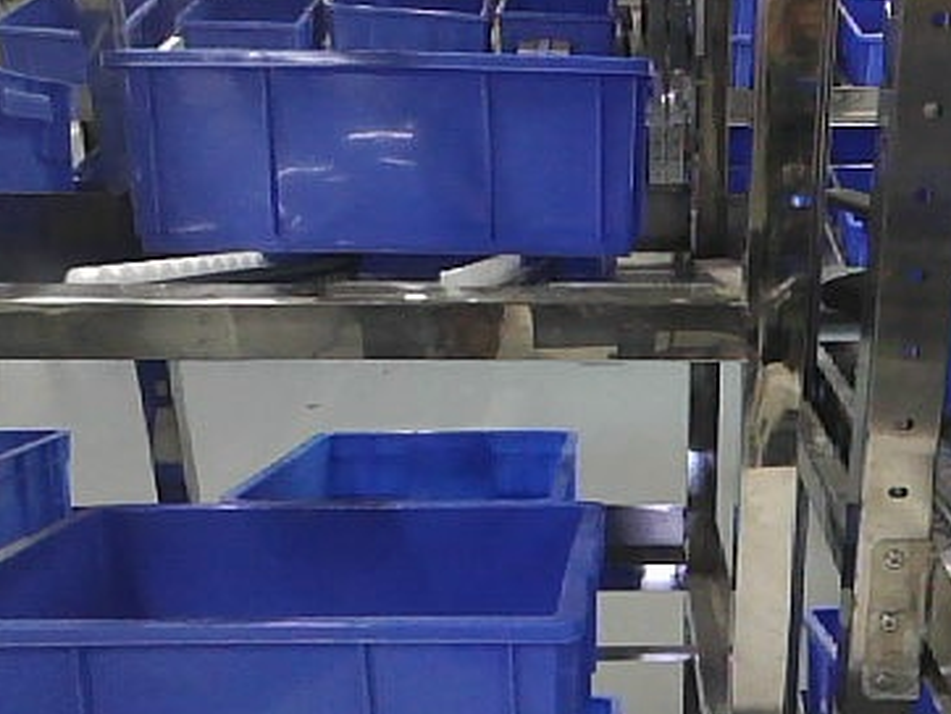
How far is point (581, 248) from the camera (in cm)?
116.9
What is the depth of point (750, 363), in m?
0.80
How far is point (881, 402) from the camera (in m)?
0.83
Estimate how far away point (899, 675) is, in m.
0.92
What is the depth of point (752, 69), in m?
0.72
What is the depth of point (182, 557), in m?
1.21
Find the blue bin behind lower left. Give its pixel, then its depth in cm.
(400, 463), 161.6 cm
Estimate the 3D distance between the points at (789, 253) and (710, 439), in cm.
93.3
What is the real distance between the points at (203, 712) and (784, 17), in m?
0.59
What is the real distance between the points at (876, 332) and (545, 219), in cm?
45.6
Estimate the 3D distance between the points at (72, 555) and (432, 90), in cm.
51.6
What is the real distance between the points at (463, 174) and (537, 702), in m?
0.52
